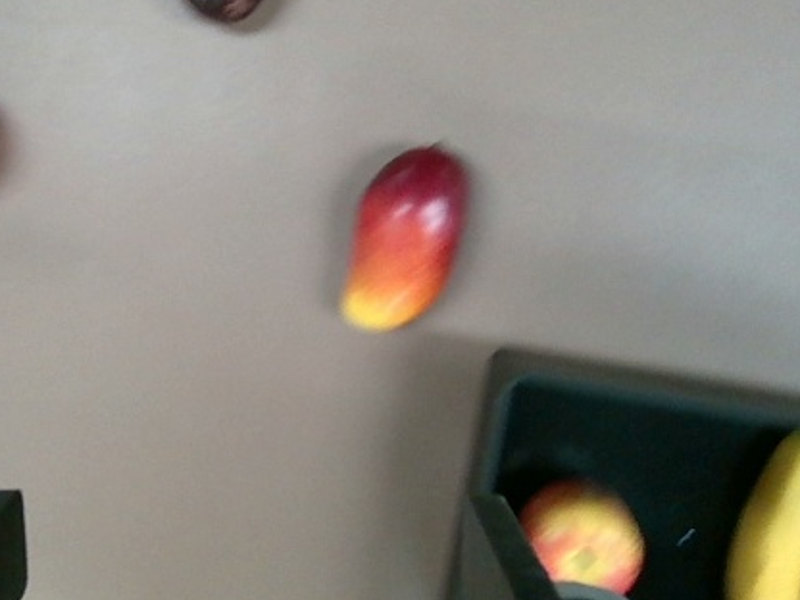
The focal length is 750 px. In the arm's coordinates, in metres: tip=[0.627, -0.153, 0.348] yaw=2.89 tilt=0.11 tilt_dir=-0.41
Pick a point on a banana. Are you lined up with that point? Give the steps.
Banana: at (787, 516)
Going straight down, the gripper lands at: (333, 303)
Offset right in the picture ≈ 0.280 m
Offset up in the picture ≈ -0.128 m
Picture right, in the arm's axes = (cos(yaw), sin(yaw)) = (cos(2.89), sin(2.89)) = (-0.969, 0.249)
Picture up, in the arm's axes = (-sin(yaw), cos(yaw)) = (-0.249, -0.969)
Move = offset right × picture right + offset up × picture up = 0.280 × (-0.969, 0.249) + (-0.128) × (-0.249, -0.969) = (-0.239, 0.194) m
Target = tip + move = (0.627, -0.153) + (-0.239, 0.194) = (0.388, 0.041) m
Length of the move = √((-0.239)² + 0.194²) = 0.308 m
Lined up (within 0.02 m)? 0.308 ≥ 0.02, so no
